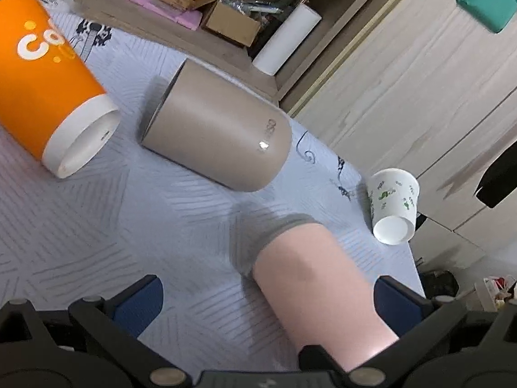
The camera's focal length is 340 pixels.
Prompt: Is the beige tumbler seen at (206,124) narrower than 4 centimetres or not?
Response: Nope.

Prompt: In this photo, with respect to the beige tumbler, does the orange paper cup seen at (2,40) appear left or right?
Response: Left.

Prompt: When the orange paper cup seen at (2,40) is moved over to the beige tumbler, does it end up farther from the camera or closer to it?
Response: Farther.

Prompt: in this photo, which way does the orange paper cup seen at (2,40) have to slide to end up at the small white cup seen at (393,190): right or left?
Response: Right.

Prompt: to bring the small white cup seen at (393,190) to the orange paper cup seen at (2,40), closer to camera or farther from camera?
Response: Closer.

Prompt: Quick one: in the image, is the orange paper cup seen at (2,40) down or up from the beige tumbler?
Response: Up.

Prompt: To reach the beige tumbler, which vertical direction in the picture must the small white cup seen at (393,190) travel?
Response: Up.

